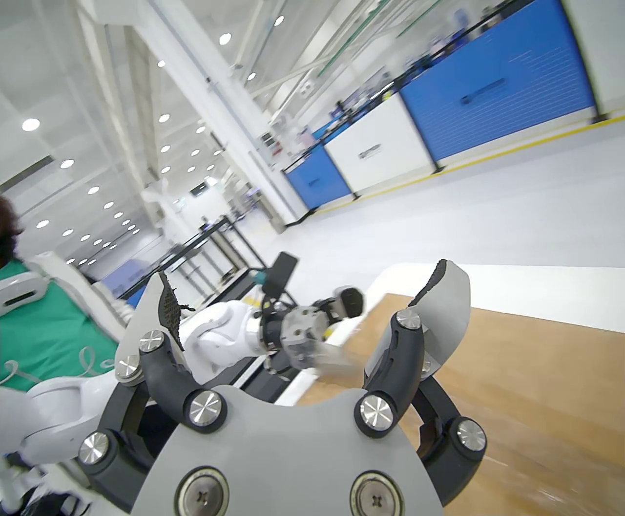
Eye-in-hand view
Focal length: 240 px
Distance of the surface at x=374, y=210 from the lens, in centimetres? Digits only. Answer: 304.4
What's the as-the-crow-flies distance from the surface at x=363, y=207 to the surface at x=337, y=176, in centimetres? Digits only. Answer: 96.9
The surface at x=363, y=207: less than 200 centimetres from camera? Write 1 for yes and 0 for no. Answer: 0
